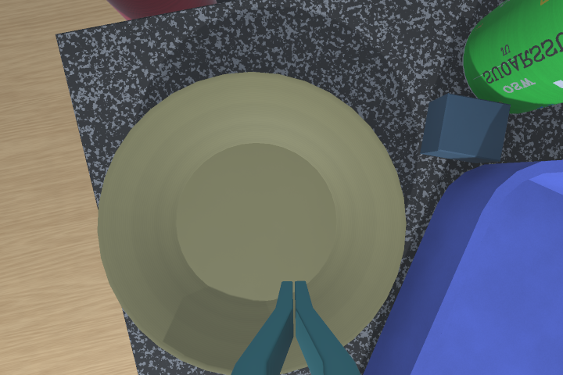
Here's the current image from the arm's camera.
### Does the point at x=457, y=60 lie left or right of the jaws?
Right.

### Along the gripper's pointing direction, would the can located at x=546, y=51 lie beyond a 5 inches advance? Write 1 for yes and 0 for no.
0

### My camera shows the can located at x=546, y=51; should I move up or down in this frame to point straight at it?
Up.

### Figure out whether the block located at x=465, y=129 lies left or right of the hand.
Right.

### Compared with the jaws, is the plate located at x=249, y=216 on the left or the right?
Left.

### Align with the can located at x=546, y=51: left or right?
Right.

